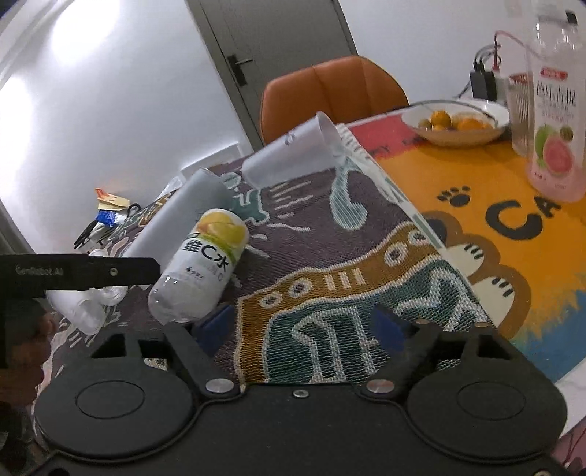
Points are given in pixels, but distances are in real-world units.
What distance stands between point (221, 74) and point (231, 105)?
0.726 ft

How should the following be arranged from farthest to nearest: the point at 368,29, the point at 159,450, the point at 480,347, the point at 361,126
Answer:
the point at 368,29
the point at 361,126
the point at 480,347
the point at 159,450

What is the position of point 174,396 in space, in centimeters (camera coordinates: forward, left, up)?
(4.9, 2.8, -3.4)

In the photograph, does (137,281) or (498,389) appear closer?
(498,389)

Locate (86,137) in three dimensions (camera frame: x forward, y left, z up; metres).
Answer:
(1.446, 1.585, 0.773)

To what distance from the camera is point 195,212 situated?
0.346 metres

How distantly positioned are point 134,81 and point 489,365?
79.92 inches

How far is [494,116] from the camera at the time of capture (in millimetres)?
343

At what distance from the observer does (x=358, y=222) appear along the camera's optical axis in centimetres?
26.7

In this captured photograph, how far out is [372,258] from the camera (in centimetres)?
22.7

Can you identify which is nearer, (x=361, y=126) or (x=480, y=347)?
(x=480, y=347)

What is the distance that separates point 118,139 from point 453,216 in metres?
2.050

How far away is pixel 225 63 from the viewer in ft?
4.541

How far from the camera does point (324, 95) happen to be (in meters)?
0.778

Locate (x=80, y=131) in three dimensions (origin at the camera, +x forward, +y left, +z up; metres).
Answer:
(1.406, 1.627, 0.820)

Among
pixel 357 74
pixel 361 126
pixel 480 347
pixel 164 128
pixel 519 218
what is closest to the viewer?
pixel 480 347

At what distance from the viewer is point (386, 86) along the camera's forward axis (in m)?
0.708

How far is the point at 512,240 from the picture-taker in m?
0.194

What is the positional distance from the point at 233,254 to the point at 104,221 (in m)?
1.934

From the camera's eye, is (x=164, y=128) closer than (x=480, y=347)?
No

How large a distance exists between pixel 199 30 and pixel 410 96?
51.49 inches

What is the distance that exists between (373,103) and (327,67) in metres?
0.193

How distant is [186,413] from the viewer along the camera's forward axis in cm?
4.4
